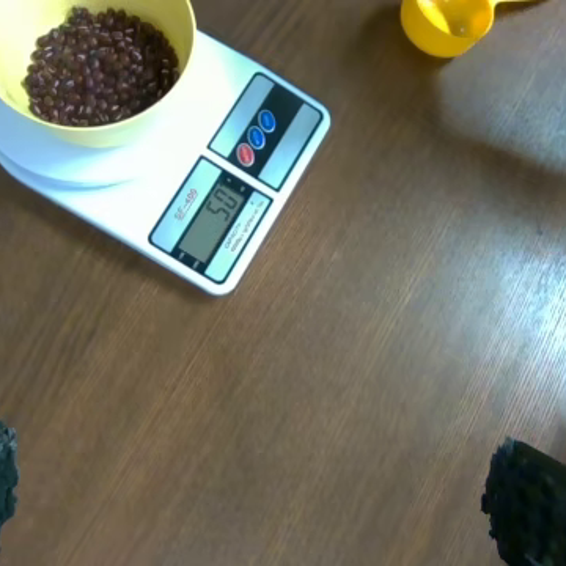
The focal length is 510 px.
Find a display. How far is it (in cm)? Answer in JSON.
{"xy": [222, 205], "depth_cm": 33.1}
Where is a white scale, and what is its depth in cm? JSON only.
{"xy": [184, 194], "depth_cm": 32.7}
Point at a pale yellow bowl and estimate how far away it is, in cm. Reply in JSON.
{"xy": [13, 22], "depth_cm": 29.4}
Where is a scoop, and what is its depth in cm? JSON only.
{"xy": [445, 24], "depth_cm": 37.4}
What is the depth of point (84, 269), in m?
0.34
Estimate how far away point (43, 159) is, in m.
0.31
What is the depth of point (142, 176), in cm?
32.4
